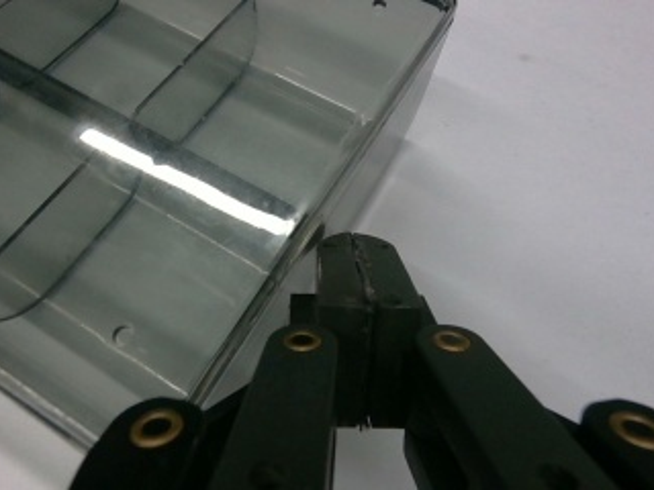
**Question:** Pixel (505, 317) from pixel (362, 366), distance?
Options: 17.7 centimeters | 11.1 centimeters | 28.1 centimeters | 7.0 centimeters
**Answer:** 7.0 centimeters

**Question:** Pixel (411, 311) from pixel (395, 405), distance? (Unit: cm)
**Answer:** 1.7 centimeters

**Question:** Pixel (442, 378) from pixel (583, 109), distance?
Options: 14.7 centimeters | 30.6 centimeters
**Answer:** 14.7 centimeters

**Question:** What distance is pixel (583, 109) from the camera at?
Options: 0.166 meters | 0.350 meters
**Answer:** 0.166 meters

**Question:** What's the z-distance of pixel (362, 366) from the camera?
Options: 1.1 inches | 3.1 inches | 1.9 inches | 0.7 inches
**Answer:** 3.1 inches

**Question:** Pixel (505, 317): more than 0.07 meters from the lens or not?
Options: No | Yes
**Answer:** Yes

